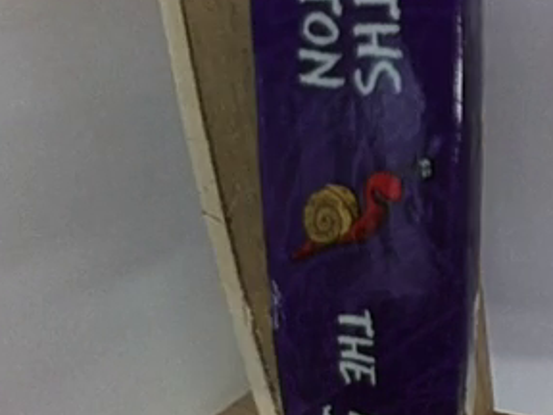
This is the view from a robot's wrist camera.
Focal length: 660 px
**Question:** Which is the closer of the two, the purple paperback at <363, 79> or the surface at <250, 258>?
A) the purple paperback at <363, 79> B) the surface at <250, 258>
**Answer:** A)

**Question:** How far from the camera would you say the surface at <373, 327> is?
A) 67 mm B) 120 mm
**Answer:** A)

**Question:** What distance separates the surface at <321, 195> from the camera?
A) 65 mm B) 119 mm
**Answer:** A)

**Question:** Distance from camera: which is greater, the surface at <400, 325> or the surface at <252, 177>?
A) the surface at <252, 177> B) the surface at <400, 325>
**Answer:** A)

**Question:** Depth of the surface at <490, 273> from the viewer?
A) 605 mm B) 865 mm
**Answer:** A)

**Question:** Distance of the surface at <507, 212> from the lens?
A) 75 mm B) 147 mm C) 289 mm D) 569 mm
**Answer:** D)

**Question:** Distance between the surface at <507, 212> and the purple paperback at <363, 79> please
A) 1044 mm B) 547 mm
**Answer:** B)

